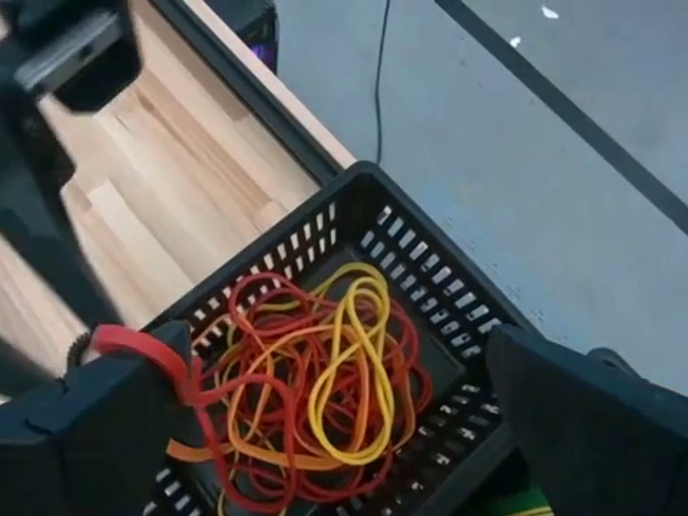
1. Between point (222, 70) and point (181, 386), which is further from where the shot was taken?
Looks like point (222, 70).
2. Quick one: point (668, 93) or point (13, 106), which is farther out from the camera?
Point (668, 93) is further.
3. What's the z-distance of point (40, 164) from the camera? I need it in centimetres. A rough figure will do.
Roughly 13 centimetres from the viewpoint.
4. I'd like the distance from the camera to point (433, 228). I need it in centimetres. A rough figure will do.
I'd say 18 centimetres.
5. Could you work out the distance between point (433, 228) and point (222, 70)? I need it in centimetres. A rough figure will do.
I'd say 30 centimetres.
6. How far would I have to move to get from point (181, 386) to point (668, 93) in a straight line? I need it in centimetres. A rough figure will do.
Roughly 183 centimetres in a straight line.
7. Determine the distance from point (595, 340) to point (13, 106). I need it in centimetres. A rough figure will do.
Approximately 138 centimetres.
